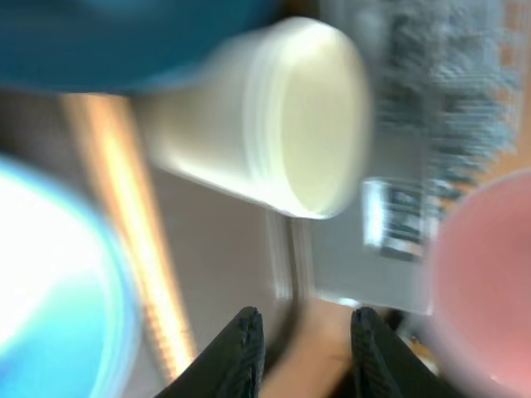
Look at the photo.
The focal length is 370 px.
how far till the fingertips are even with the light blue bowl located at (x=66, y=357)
0.9 in
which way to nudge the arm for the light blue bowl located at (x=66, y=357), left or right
left
